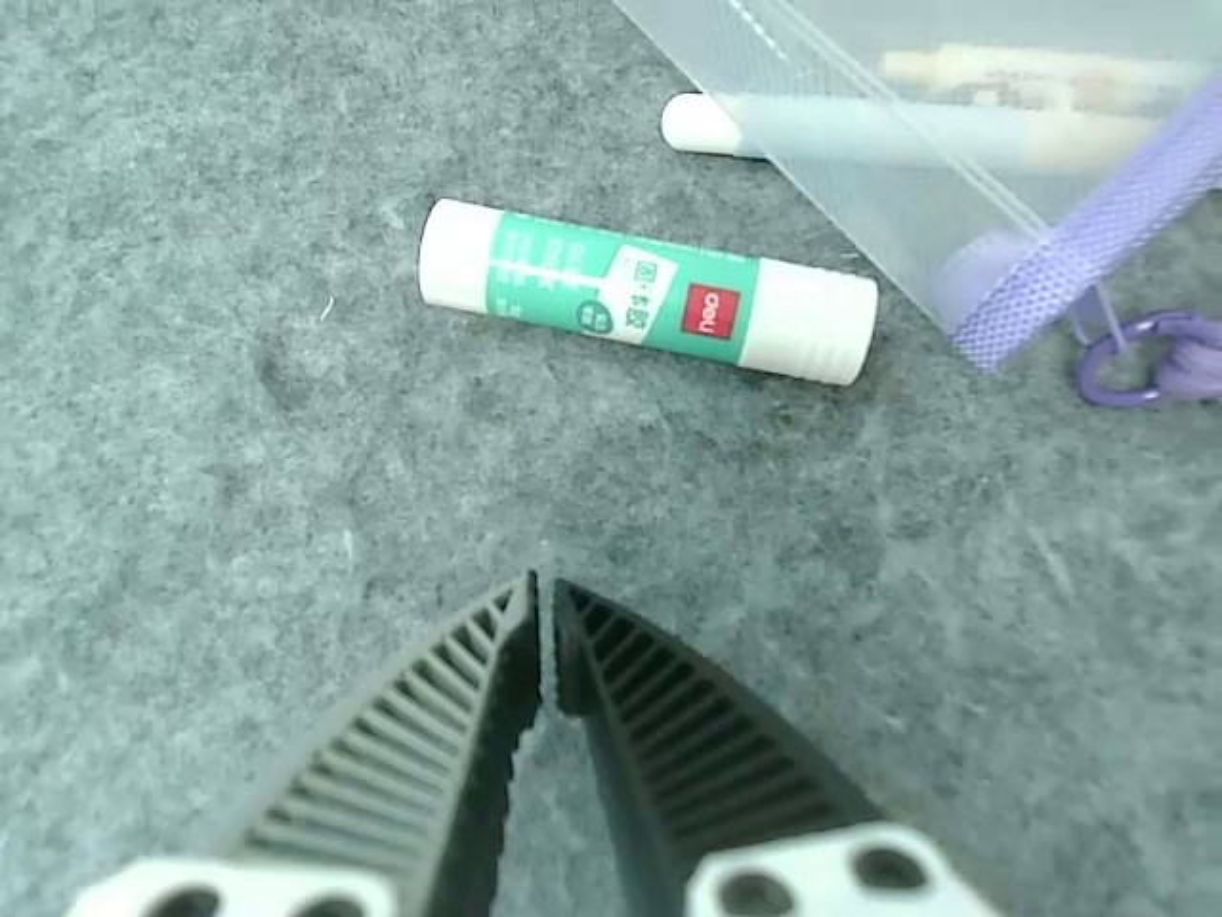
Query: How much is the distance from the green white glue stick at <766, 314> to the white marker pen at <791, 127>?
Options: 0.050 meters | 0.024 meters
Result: 0.050 meters
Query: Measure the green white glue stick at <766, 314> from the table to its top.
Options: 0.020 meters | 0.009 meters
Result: 0.020 meters
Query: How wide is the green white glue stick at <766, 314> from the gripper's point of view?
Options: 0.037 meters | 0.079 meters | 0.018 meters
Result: 0.018 meters
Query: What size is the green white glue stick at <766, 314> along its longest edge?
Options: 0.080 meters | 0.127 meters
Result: 0.080 meters
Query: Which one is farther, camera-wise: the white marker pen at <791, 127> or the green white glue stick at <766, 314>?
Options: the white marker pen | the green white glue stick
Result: the white marker pen
